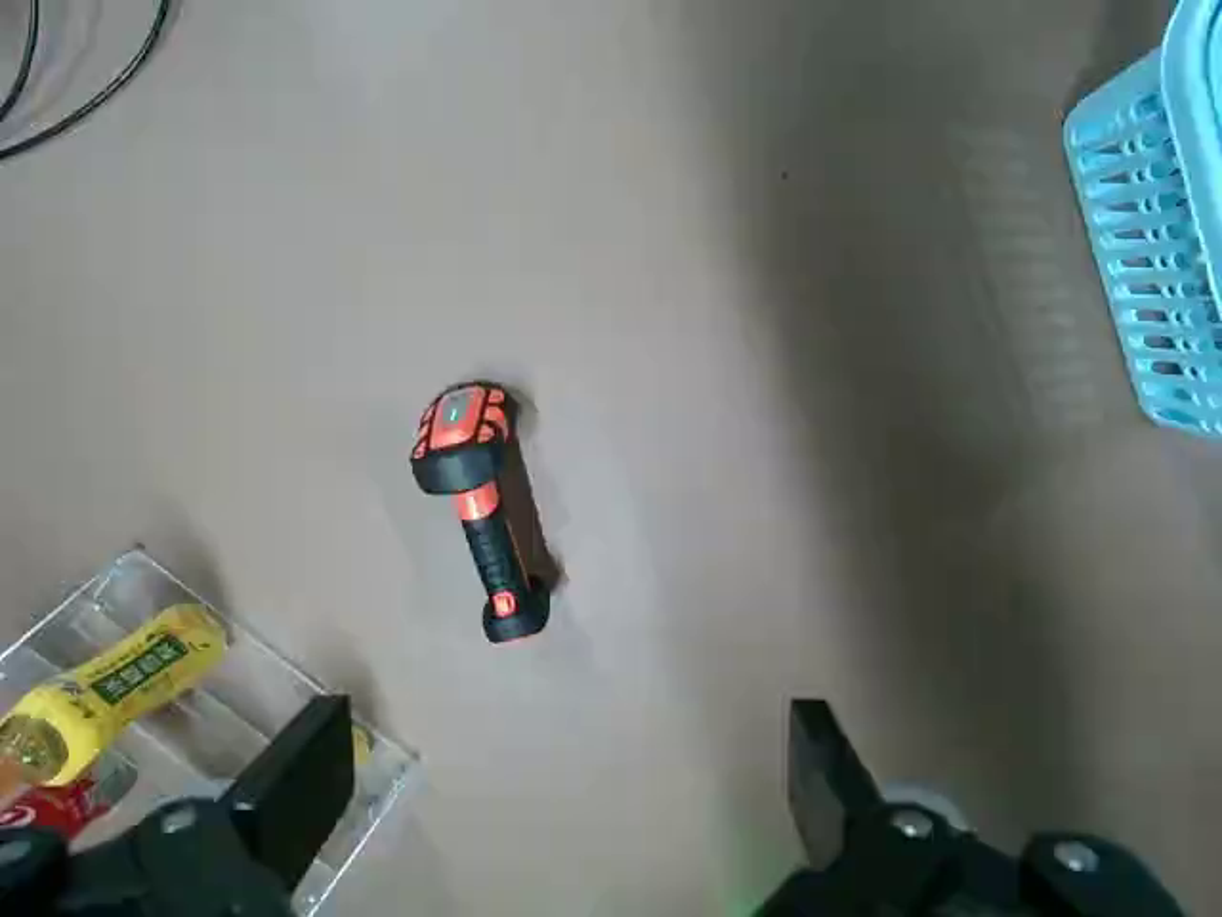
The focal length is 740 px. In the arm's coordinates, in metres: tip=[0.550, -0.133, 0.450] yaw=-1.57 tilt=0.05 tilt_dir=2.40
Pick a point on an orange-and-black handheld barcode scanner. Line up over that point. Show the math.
Orange-and-black handheld barcode scanner: at (464, 434)
Spot straight below the gripper: (633, 440)
Gap right in the image ≈ -0.118 m
Gap up in the image ≈ 0.014 m
Image right, in the arm's axes = (cos(yaw), sin(yaw)) = (cos(-1.57), sin(-1.57)) = (0.001, -1.000)
Image up, in the arm's axes = (-sin(yaw), cos(yaw)) = (1.000, 0.001)
Move = gap right × image right + gap up × image up = -0.118 × (0.001, -1.000) + 0.014 × (1.000, 0.001) = (0.014, 0.118) m
New position = tip + move = (0.550, -0.133) + (0.014, 0.118) = (0.564, -0.015) m
Length of the move = √(0.014² + 0.118²) = 0.119 m
Already lined up (within 0.02 m)? 0.119 ≥ 0.02, so no
